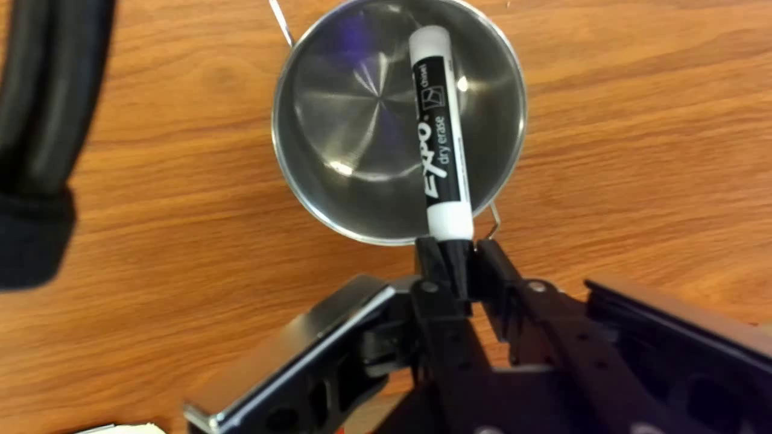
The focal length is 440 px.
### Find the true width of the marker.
1.6 centimetres

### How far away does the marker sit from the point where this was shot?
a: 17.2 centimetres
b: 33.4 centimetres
a: 17.2 centimetres

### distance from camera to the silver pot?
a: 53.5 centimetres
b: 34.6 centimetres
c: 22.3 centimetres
c: 22.3 centimetres

